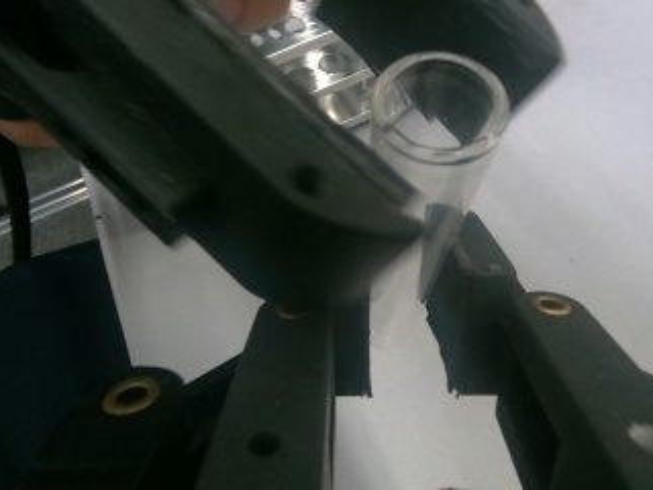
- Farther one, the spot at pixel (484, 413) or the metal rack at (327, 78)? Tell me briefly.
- Farther: the metal rack at (327, 78)
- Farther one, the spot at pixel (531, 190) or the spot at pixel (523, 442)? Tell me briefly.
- Farther: the spot at pixel (531, 190)
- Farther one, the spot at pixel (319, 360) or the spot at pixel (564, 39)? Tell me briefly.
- Farther: the spot at pixel (564, 39)
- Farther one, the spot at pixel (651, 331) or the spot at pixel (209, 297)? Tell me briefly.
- Farther: the spot at pixel (209, 297)
